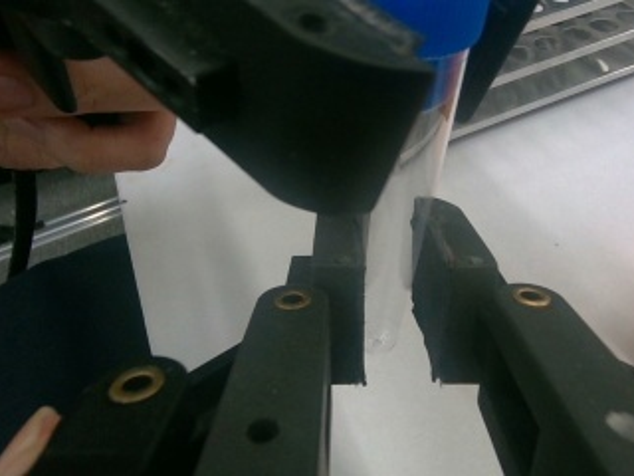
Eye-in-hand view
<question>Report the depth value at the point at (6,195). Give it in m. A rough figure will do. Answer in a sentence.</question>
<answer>From where the picture was taken, the point at (6,195) is about 1.35 meters away.</answer>
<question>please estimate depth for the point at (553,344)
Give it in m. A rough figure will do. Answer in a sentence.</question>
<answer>The image puts the point at (553,344) at a depth of 0.06 meters.</answer>
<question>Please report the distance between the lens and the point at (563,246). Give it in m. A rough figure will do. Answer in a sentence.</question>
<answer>The point at (563,246) sits 0.22 meters from the camera.</answer>
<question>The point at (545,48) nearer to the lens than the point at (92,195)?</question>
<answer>yes</answer>
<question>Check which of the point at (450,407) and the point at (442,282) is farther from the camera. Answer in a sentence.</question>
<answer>Between the point at (450,407) and the point at (442,282), the one lying at greater depth is the point at (450,407).</answer>
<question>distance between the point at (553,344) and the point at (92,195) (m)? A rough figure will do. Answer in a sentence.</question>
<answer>Between the point at (553,344) and the point at (92,195), the distance is 1.47 meters.</answer>
